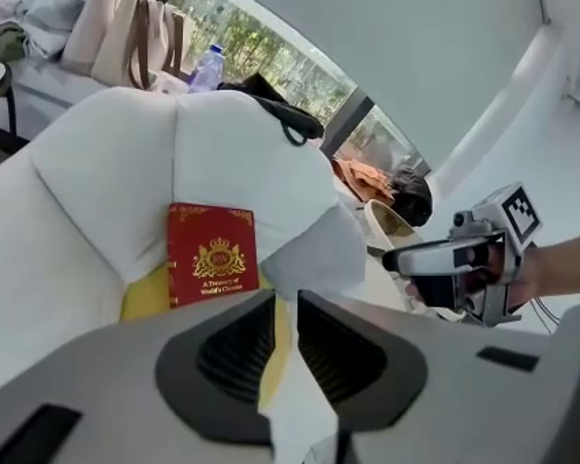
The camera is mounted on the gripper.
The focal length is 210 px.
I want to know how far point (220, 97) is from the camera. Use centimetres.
35.6 cm
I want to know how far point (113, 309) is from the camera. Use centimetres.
28.0 cm
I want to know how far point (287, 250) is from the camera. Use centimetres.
57.9 cm
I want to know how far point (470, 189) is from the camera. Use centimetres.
126.5 cm
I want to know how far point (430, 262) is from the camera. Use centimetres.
19.4 cm
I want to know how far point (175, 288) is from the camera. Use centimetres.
31.6 cm
